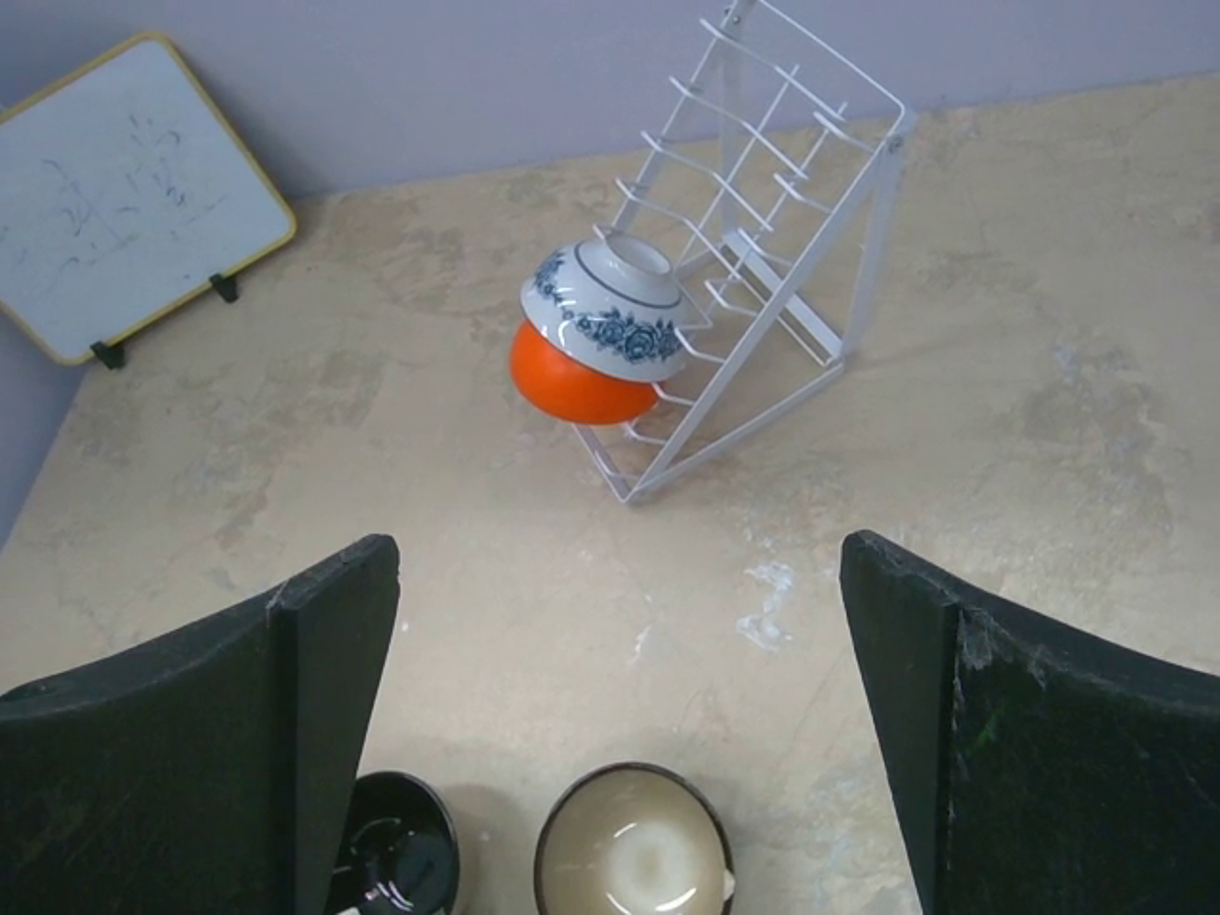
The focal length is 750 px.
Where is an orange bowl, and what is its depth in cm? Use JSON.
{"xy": [572, 378], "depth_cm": 47.7}
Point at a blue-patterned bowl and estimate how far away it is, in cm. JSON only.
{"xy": [607, 305], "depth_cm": 45.1}
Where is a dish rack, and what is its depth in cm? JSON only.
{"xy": [753, 286], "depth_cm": 61.1}
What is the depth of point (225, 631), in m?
0.10
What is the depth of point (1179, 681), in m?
0.07
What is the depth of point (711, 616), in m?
0.51
